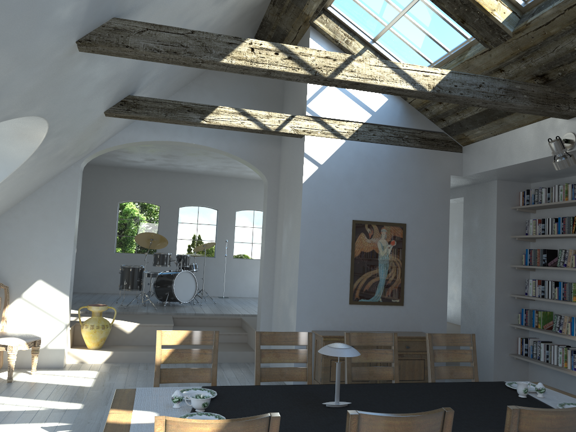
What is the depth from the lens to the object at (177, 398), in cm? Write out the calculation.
Edges: (177, 389), (176, 408)
True size across the line of sight ≈ 10.3 cm
Size in the image = √((177 - 176)² + (408 - 389)²) = 19 px
Focal length ≈ 500 px
Distance from the camera = focal length × true size / size in the image = 500 × 10.3 / 19 = 271.1 cm
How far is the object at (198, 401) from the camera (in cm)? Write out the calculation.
Edges: (184, 397), (212, 397)
True size across the line of sight ≈ 15.3 cm
Size in the image = 212 - 184 = 28 px
Distance from the camera = focal length × true size / size in the image = 500 × 15.3 / 28 = 273.2 cm
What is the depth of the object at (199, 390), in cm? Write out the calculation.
Edges: (180, 392), (216, 392)
True size across the line of sight ≈ 21.3 cm
Size in the image = 216 - 180 = 36 px
Distance from the camera = focal length × true size / size in the image = 500 × 21.3 / 36 = 295.8 cm
